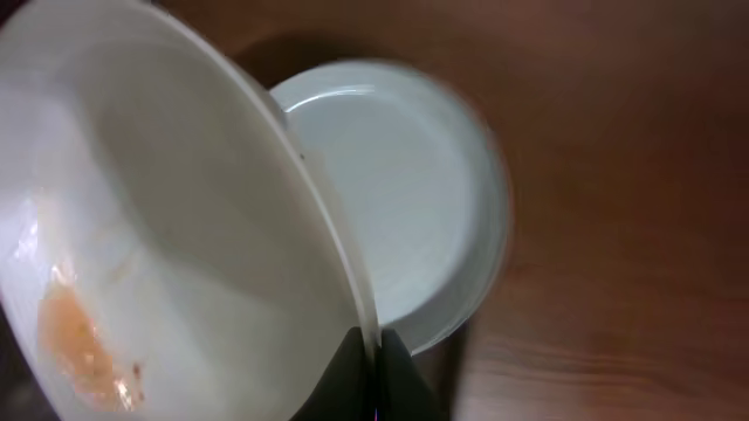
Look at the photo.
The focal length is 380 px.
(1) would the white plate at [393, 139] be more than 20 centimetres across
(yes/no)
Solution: no
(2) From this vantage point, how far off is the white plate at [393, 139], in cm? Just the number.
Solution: 26.1
